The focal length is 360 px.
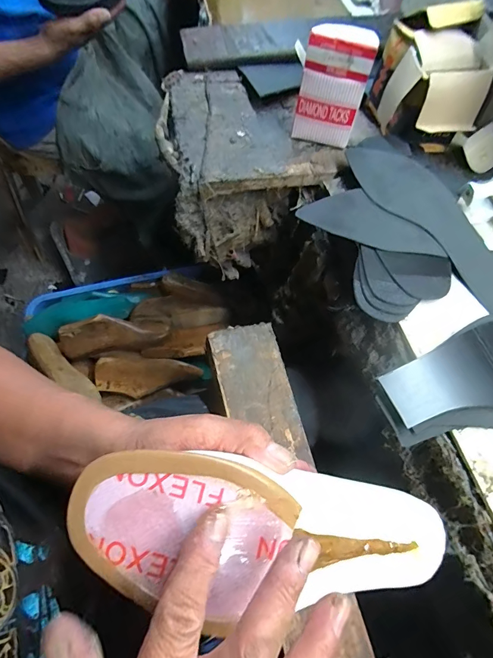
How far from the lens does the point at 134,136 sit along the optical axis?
2.632ft

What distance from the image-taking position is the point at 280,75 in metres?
0.529

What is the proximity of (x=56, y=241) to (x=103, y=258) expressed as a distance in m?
0.152

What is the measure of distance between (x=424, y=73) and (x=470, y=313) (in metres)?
0.267

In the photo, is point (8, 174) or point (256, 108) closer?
point (256, 108)

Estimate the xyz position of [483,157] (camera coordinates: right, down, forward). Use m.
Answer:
(0.303, -0.219, 0.459)

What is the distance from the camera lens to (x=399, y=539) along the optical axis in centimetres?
25.6

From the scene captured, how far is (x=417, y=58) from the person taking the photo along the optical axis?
406 mm

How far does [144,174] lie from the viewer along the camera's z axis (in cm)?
84.3

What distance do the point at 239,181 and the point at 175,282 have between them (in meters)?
0.447

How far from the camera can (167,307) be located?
78.0 centimetres

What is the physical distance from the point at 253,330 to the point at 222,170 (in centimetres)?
20.3

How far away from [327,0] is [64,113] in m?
0.564

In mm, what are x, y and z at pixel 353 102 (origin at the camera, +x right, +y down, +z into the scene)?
(125, -264, 420)

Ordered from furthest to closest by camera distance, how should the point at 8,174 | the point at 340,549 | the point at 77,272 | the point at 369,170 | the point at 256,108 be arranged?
the point at 77,272, the point at 8,174, the point at 256,108, the point at 369,170, the point at 340,549

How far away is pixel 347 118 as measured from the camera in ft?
1.432

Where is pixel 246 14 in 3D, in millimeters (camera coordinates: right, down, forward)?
(0, -521, 596)

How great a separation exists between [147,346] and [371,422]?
1.571 feet

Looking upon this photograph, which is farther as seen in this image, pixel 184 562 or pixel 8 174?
pixel 8 174

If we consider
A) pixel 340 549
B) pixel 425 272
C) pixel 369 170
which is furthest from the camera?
pixel 369 170

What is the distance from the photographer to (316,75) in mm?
408

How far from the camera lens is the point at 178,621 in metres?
0.165

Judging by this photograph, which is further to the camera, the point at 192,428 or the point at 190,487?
the point at 192,428
